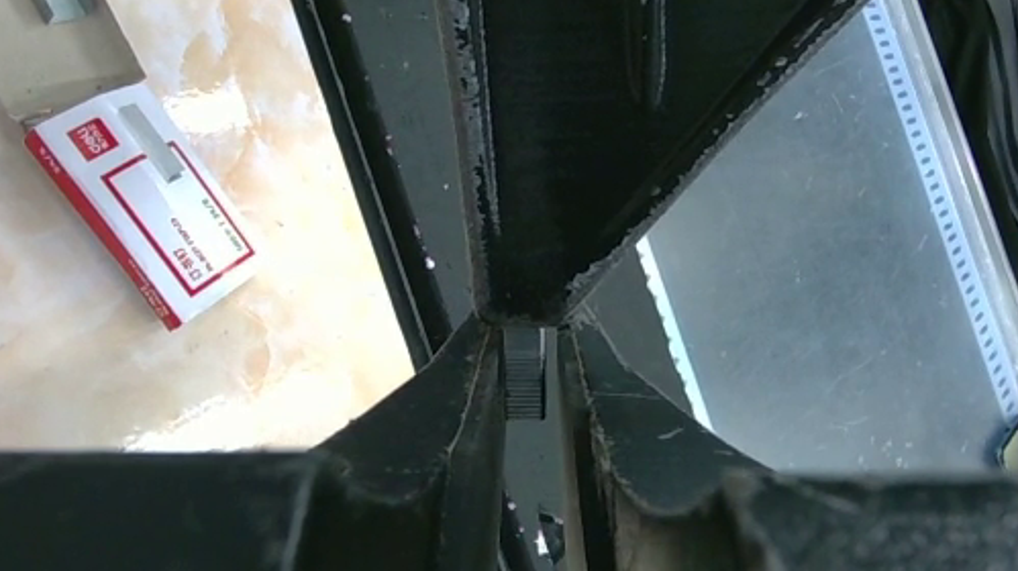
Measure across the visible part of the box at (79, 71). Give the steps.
Real size ≈ 4.0 cm
Edge pixels: (11, 115), (126, 41)
Size in the image = √((126 - 11)² + (115 - 41)²) = 137 px
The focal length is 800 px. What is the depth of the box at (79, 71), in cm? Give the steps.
Depth = focal length · real size / size in the image = 800 · 4.0 / 137 = 23.4 cm
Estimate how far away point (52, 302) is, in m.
0.226
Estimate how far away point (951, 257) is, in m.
0.632
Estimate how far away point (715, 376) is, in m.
0.407
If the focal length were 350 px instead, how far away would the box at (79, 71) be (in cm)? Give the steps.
Depth = focal length · real size / size in the image = 350 · 4.0 / 137 = 10.2 cm
